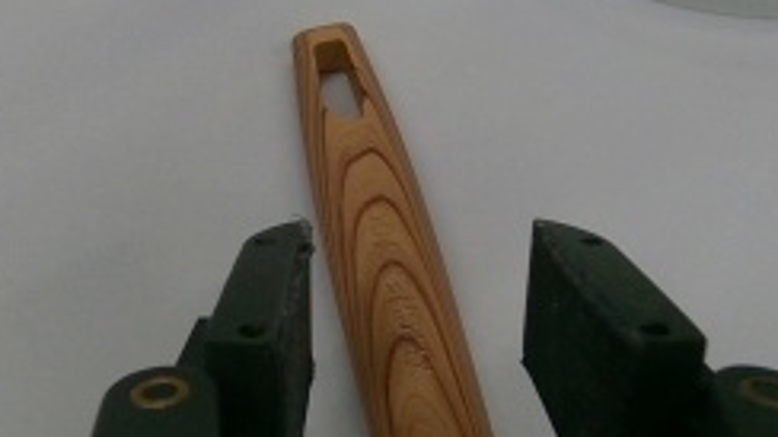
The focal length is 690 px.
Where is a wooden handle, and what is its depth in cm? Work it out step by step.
Location: (396, 301)
Opposite edges: (343, 321), (450, 291)
Span in pixels = √((450 - 343)² + (321 - 291)²) = 111 px
Physical span ≈ 2.2 cm
Depth = focal length × physical span / span in pixels = 690 × 2.2 / 111 = 13.7 cm
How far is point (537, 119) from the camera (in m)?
0.165
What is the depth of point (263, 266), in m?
0.088
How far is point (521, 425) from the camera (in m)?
0.142
